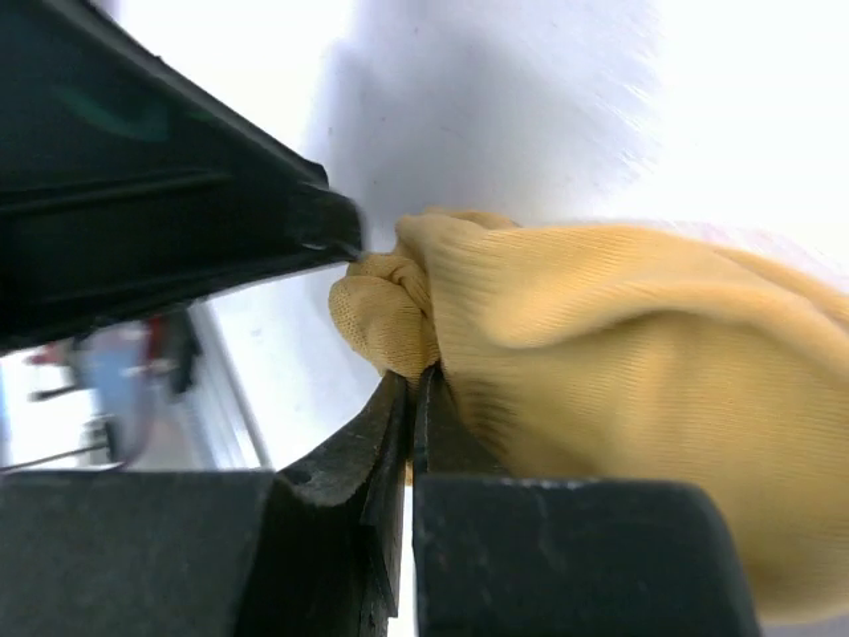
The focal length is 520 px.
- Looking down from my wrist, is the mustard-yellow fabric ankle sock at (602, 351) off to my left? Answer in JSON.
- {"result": false}
